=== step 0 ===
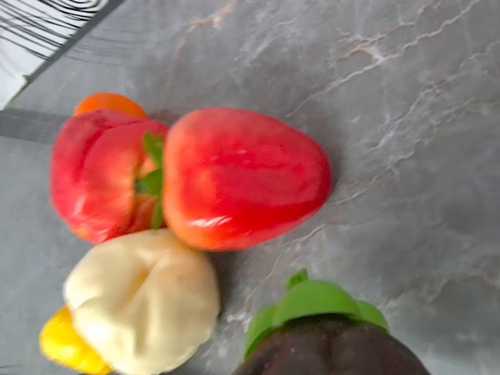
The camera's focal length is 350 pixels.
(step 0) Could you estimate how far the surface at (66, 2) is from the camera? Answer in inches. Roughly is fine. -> The depth is 17 inches.
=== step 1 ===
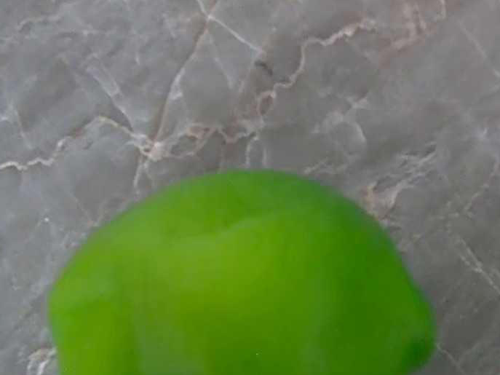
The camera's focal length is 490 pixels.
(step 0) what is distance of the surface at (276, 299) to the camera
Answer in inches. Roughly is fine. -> Looks like 7 inches.
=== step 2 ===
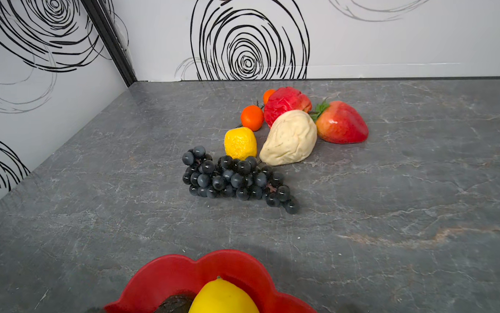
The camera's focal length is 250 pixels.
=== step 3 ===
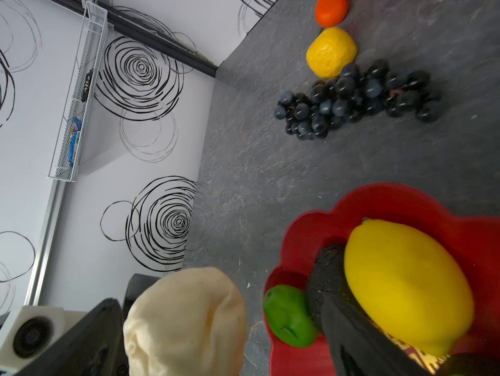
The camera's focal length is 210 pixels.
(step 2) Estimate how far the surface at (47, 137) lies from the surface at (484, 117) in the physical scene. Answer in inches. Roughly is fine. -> Somewhere around 35 inches.
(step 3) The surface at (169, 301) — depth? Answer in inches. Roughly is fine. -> About 4 inches from the camera.
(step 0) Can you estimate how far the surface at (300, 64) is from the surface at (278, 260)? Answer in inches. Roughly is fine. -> They're about 4 inches apart.
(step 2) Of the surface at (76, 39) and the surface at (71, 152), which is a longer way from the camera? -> It would be the surface at (76, 39).
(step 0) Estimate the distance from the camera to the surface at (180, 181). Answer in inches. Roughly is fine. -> The depth is 6 inches.
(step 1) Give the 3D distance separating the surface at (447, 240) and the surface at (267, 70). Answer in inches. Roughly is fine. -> That's roughly 2 inches.
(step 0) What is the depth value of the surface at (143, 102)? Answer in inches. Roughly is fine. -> Approximately 11 inches.
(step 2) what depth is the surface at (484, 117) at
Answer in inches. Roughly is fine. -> 15 inches or so.
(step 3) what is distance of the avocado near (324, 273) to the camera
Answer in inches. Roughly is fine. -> The camera is 8 inches from the avocado near (324, 273).
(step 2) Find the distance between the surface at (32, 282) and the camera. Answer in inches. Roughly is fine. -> Close to 13 inches.
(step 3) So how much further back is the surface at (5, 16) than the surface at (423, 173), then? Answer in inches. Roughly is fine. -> It's 10 inches deeper.
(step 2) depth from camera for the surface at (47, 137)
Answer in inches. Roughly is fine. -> Close to 24 inches.
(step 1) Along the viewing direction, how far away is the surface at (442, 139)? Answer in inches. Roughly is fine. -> Close to 4 inches.
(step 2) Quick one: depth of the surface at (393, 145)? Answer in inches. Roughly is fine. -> About 15 inches.
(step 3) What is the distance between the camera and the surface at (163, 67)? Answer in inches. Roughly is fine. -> 28 inches.
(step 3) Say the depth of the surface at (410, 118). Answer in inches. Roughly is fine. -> Somewhere near 9 inches.
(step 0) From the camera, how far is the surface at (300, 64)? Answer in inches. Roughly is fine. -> Approximately 7 inches.
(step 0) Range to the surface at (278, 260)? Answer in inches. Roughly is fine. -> Around 7 inches.
